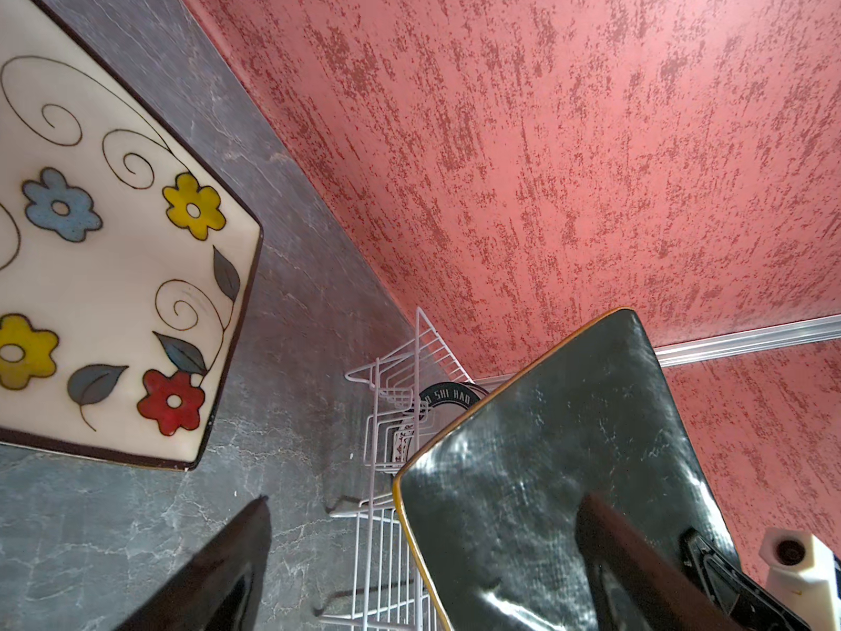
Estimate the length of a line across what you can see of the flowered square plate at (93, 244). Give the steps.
Real size ≈ 23.1 cm
Edges: (92, 58), (92, 457)
Size in the image = 457 - 58 = 399 px
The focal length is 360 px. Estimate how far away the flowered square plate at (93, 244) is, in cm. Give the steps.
Distance from the camera = focal length · real size / size in the image = 360 · 23.1 / 399 = 20.8 cm
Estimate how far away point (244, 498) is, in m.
0.285
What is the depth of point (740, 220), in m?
0.529
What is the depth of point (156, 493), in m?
0.228
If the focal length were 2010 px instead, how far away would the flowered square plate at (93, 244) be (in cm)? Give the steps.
Distance from the camera = focal length · real size / size in the image = 2010 · 23.1 / 399 = 116.4 cm
